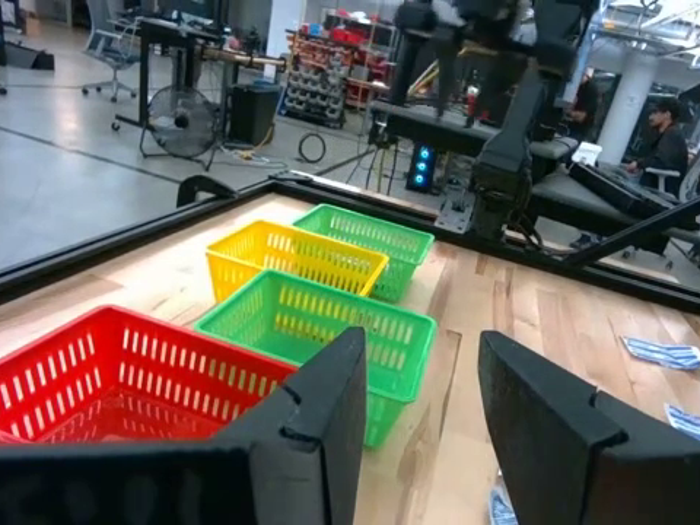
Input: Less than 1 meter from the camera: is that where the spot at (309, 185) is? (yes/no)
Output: yes
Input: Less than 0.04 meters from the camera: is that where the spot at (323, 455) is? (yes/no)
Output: no
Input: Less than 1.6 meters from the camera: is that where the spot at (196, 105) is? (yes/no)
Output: no
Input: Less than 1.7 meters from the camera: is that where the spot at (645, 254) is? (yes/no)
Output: yes
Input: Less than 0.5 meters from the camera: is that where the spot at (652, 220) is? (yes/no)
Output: no
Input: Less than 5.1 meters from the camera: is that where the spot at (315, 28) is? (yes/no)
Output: yes
